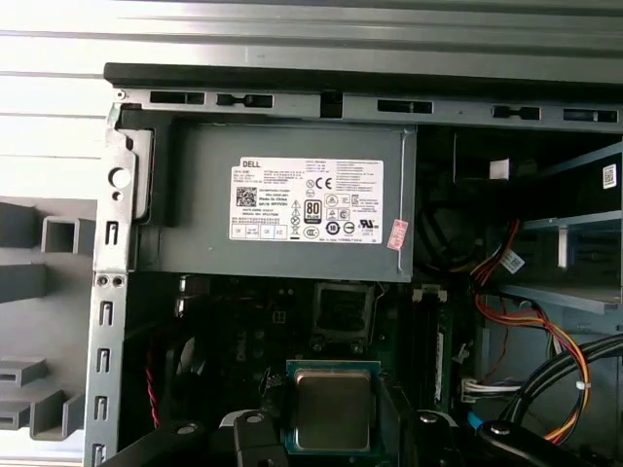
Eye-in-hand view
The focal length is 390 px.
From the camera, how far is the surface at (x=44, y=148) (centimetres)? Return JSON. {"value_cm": 35.9}
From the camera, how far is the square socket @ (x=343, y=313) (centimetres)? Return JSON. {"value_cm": 32.0}
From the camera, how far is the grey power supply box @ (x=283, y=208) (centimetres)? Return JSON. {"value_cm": 19.6}
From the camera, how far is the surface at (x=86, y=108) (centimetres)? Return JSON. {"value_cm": 36.0}
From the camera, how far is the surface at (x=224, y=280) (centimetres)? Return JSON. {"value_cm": 33.6}
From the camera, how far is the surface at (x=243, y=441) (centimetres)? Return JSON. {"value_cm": 9.4}
